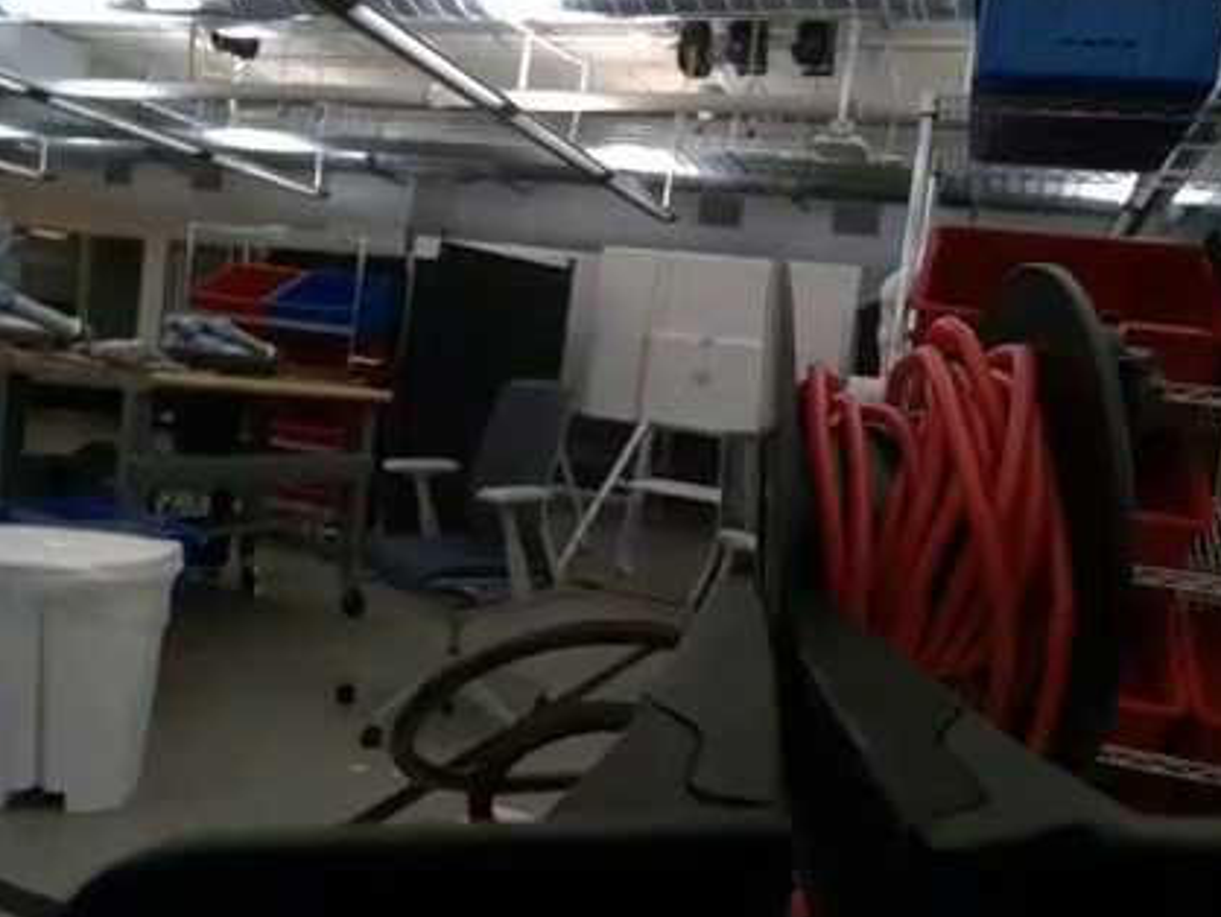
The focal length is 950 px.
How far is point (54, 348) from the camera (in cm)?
319.7
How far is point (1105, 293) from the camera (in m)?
1.902
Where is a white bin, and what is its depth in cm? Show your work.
Location: (65, 591)
Edges: (60, 792), (68, 529)
Apparent span = √((68 - 60)² + (792 - 529)²) = 263 px
True span ≈ 61.1 cm
Depth = focal length × true span / apparent span = 950 × 61.1 / 263 = 220.7 cm
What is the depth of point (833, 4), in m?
3.712
